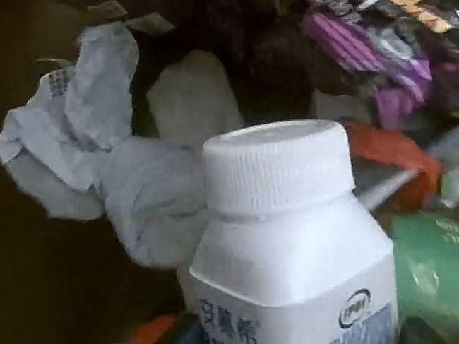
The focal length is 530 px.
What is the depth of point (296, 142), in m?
0.105
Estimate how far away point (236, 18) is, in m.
0.204
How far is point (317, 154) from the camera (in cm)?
10.6
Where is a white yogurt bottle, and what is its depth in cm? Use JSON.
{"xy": [291, 266], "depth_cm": 10.3}
